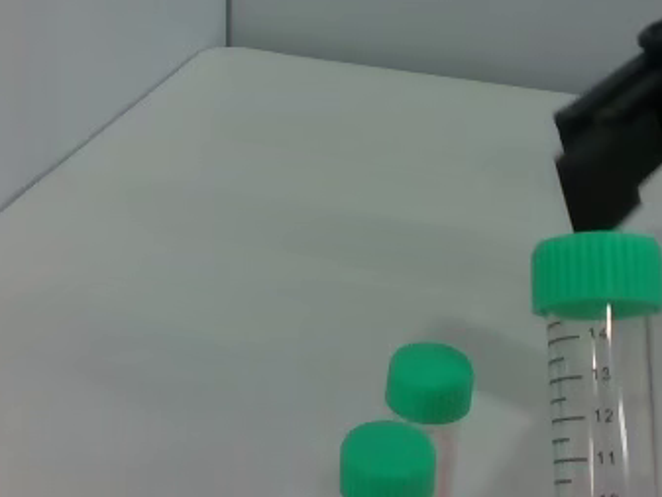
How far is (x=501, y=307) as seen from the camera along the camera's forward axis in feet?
1.750

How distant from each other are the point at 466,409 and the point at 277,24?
560 millimetres

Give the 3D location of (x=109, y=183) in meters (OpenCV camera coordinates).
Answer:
(-0.114, -0.033, 0.615)

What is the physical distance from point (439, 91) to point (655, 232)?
202mm

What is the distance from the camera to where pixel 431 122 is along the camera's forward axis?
0.716m

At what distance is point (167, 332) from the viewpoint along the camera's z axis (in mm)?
498

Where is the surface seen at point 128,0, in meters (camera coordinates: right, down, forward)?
(-0.112, -0.137, 0.663)

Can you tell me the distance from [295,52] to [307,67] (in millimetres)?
38

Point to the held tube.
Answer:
[606, 470]

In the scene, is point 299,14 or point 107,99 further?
point 299,14

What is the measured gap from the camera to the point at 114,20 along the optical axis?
2.141 ft

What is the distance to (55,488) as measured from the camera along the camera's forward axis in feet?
1.345

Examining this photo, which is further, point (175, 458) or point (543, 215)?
point (543, 215)

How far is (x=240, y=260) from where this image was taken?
1.820 ft

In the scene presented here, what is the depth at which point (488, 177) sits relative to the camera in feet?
2.144

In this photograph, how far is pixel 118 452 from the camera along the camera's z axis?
1.405ft

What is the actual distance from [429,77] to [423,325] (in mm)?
304

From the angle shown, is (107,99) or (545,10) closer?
(107,99)
